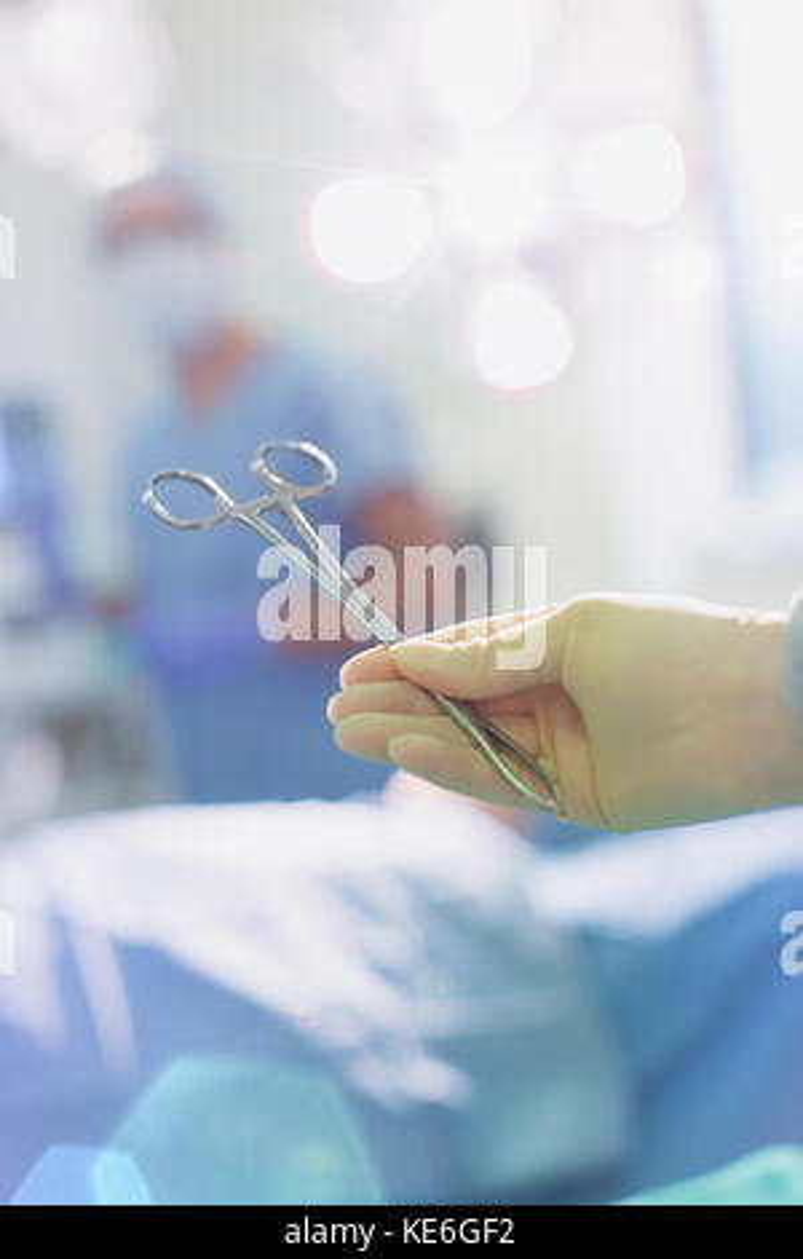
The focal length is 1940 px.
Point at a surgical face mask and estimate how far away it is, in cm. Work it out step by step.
Pixel: (175, 290)
Opposite edges: (143, 242), (204, 341)
Apparent size = sqrt((204 - 143)**2 + (341 - 242)**2) = 116 px
Physical size ~ 15.0 cm
Distance = focal length * physical size / apparent size = 1940 * 15.0 / 116 = 250.9 cm
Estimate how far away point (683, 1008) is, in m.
1.48
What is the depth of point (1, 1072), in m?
1.24
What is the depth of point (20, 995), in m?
1.27
